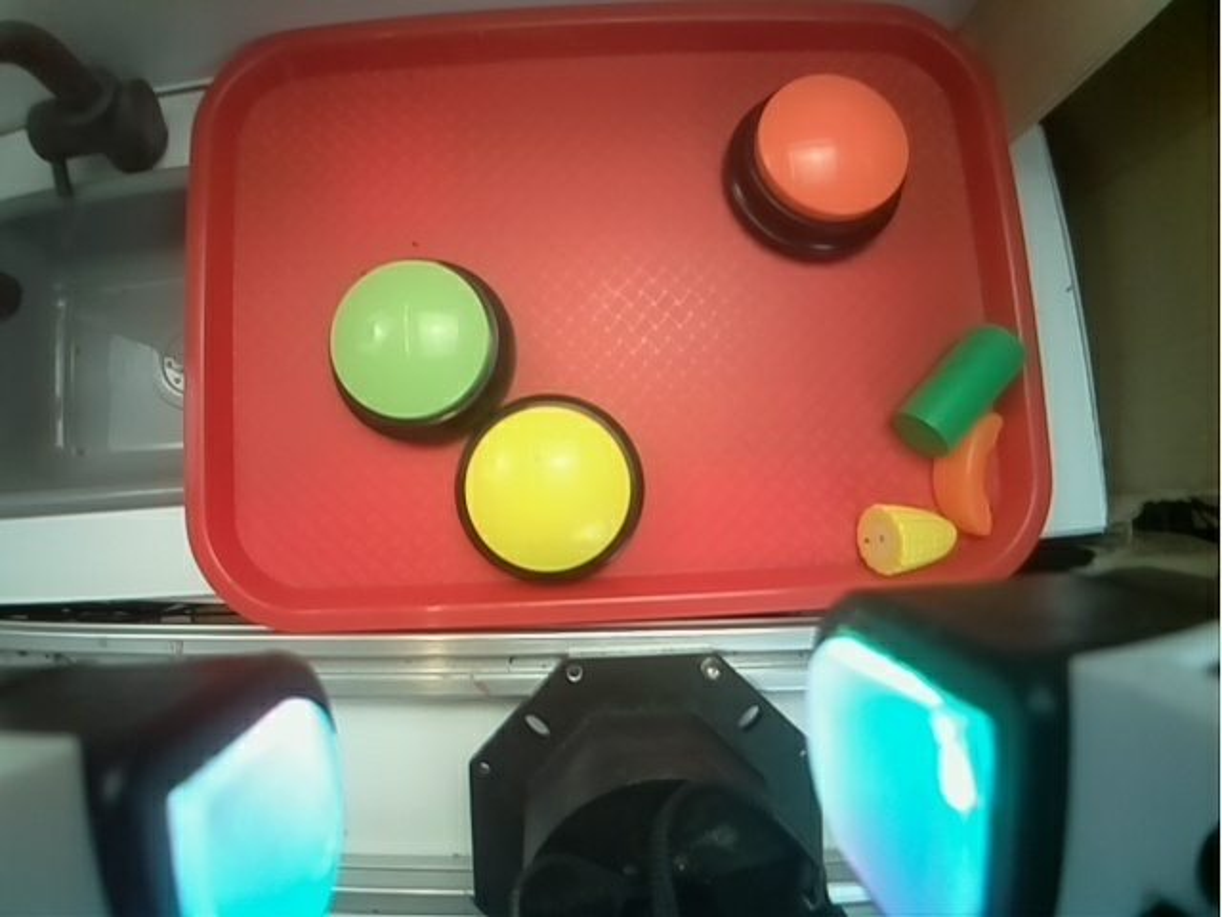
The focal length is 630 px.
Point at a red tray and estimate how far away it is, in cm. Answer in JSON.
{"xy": [631, 230], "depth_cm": 31.0}
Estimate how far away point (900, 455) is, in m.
0.303
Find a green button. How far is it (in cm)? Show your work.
Position in the image: (415, 342)
Edges: (331, 341), (497, 341)
Apparent size = 497 - 331 = 166 px
Physical size ~ 7.5 cm
Distance = focal length * physical size / apparent size = 630 * 7.5 / 166 = 28.5 cm
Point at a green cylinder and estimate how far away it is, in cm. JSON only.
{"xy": [959, 388], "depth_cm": 27.8}
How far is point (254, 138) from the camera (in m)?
0.317
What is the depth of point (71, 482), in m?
0.315
